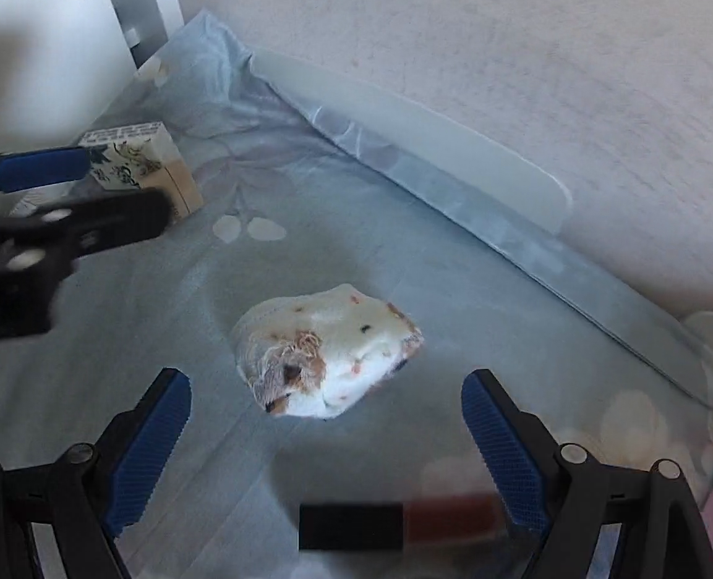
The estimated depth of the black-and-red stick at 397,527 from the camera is 13.1 cm.
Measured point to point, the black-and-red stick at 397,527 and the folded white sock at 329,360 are 7.5 cm apart.
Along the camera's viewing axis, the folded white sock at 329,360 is 13.7 cm out.
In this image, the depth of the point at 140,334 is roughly 16.3 cm.
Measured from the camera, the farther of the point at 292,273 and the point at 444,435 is the point at 292,273.
